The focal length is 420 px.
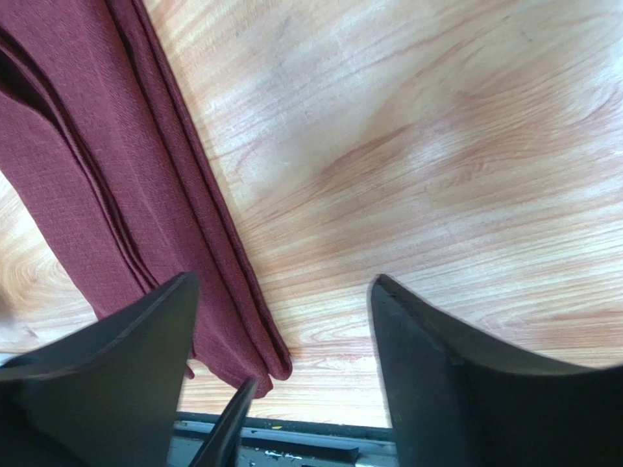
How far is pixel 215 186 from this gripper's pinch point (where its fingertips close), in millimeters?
81

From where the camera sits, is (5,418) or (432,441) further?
(432,441)

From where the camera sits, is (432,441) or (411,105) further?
(411,105)

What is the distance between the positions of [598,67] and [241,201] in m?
0.147

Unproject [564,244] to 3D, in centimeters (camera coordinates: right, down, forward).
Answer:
(8.9, 0.4, 15.3)

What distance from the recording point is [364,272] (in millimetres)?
199

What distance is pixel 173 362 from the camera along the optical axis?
113 millimetres

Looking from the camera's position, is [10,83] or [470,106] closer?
[470,106]

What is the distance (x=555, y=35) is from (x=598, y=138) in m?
0.034

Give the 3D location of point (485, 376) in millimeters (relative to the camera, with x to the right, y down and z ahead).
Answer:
(25, 21, 62)

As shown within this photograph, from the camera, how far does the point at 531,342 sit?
18.1 cm

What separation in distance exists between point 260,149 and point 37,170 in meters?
0.171

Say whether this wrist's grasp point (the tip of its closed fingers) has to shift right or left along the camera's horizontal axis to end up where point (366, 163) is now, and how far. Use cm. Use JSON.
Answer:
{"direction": "right", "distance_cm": 3.3}

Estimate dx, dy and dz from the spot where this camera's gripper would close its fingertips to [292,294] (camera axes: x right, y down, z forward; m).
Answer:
(0.000, 0.017, 0.080)

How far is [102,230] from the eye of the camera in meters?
0.264

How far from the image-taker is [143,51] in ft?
0.583

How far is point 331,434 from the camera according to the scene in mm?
301

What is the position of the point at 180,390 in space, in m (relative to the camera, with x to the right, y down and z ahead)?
(-0.039, 0.046, 0.120)

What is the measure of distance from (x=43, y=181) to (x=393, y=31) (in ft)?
0.788

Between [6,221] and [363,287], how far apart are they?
31.7cm

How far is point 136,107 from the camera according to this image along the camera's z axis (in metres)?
0.189

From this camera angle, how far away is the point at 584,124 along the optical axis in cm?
13.0

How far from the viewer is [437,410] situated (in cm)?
8.2

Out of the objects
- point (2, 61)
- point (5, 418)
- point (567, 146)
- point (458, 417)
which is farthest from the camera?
point (2, 61)

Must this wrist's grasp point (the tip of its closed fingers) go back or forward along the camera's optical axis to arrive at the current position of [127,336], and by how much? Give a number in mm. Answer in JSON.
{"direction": "back", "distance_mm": 63}

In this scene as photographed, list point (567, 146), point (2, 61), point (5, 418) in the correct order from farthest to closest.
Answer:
1. point (2, 61)
2. point (567, 146)
3. point (5, 418)

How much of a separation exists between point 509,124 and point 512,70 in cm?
1.7
